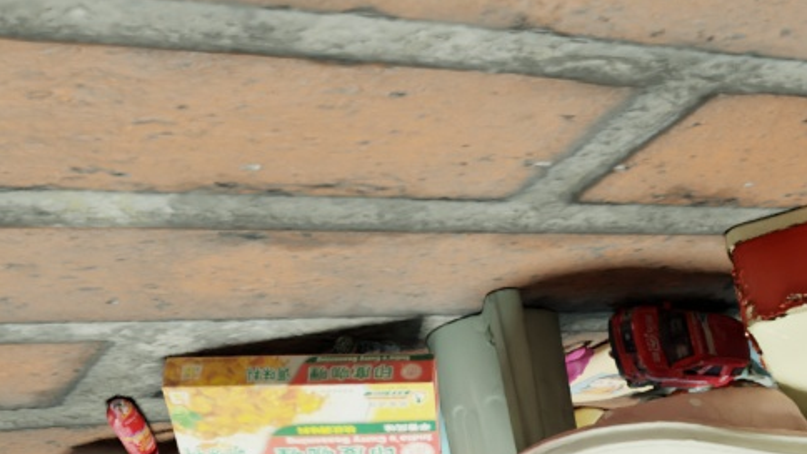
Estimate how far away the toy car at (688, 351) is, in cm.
97.7
